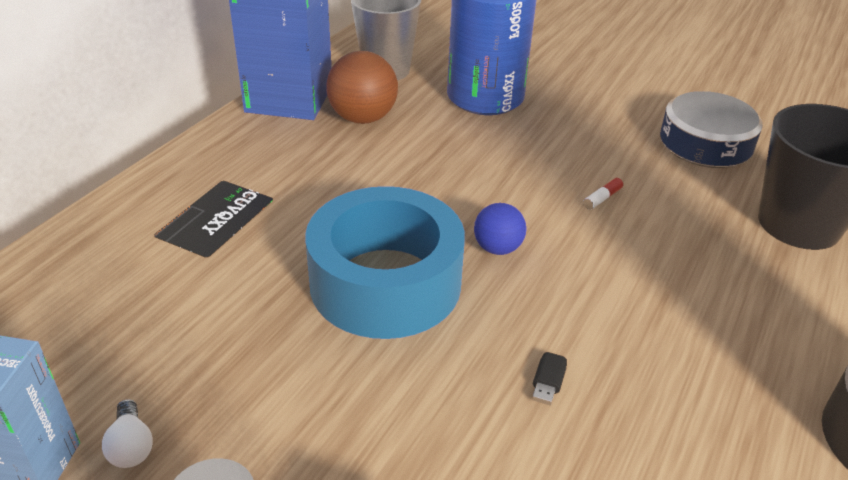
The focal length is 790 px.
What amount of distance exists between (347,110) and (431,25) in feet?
0.842

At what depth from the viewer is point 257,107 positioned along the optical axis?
752mm

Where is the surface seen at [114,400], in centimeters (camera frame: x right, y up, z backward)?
(-19.3, -10.0, -49.0)

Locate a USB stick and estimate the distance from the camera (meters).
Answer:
(549, 377), 0.501 meters

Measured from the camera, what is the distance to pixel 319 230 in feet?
1.797

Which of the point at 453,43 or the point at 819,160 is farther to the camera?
the point at 453,43

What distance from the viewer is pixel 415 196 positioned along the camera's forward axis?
1.907 feet

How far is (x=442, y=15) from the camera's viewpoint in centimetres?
94.3

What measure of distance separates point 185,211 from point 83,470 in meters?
0.242

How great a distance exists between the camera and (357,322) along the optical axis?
0.529m

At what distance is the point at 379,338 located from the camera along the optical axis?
53.6 centimetres

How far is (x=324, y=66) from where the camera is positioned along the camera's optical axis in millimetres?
762

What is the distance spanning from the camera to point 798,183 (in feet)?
1.921

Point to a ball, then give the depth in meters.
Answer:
(500,228), 0.580 meters

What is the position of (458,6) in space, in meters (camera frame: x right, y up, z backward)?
(0.031, 0.211, -0.710)

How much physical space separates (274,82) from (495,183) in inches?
9.01

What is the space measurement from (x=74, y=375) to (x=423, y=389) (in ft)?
0.734

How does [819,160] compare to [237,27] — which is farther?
[237,27]

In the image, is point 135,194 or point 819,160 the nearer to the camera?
point 819,160
